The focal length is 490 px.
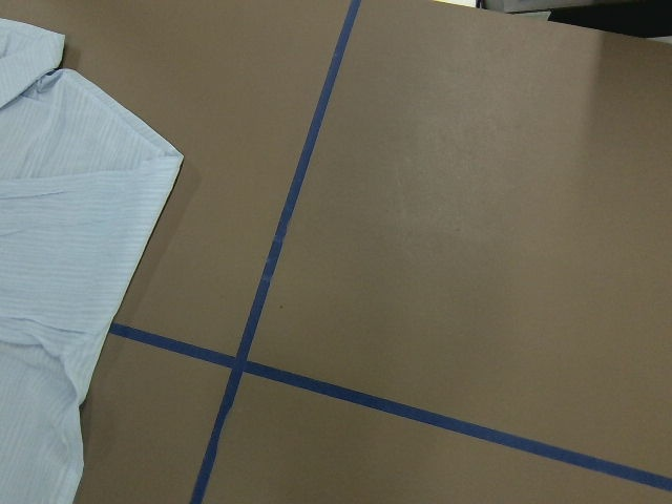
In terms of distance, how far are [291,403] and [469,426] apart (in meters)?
0.15

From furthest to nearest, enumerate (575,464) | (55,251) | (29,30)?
(29,30) > (55,251) > (575,464)

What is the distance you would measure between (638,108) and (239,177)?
0.38 m

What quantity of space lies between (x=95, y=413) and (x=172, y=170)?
0.749 feet

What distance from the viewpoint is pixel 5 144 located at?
490mm

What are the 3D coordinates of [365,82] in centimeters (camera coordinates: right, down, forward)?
(2.8, -16.7, 48.3)

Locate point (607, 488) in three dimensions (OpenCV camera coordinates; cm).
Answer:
(21.2, 18.8, 38.0)

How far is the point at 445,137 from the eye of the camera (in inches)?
18.23

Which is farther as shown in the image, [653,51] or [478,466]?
[653,51]

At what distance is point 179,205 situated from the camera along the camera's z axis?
1.515 feet

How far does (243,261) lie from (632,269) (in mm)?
344

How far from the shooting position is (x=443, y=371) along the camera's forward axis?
1.344 feet

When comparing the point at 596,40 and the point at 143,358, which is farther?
the point at 596,40

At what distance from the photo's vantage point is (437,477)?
389mm

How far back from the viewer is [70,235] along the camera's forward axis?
1.503 ft

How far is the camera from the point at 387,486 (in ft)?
1.28

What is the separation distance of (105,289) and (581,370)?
41.7 cm

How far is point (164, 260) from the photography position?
0.45 metres

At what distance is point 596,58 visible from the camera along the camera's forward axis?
1.554ft

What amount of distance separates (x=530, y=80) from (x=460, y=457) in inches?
13.93

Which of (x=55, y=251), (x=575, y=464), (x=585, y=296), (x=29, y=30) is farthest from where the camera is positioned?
(x=29, y=30)

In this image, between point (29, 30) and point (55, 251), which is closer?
point (55, 251)

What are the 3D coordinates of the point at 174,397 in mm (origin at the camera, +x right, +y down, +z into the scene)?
(-139, 126, 416)
